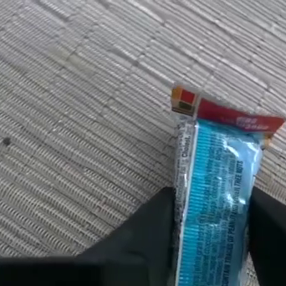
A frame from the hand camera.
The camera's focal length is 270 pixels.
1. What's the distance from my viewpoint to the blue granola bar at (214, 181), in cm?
9.2 centimetres.
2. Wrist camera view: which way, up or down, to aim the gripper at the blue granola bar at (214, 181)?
Up.
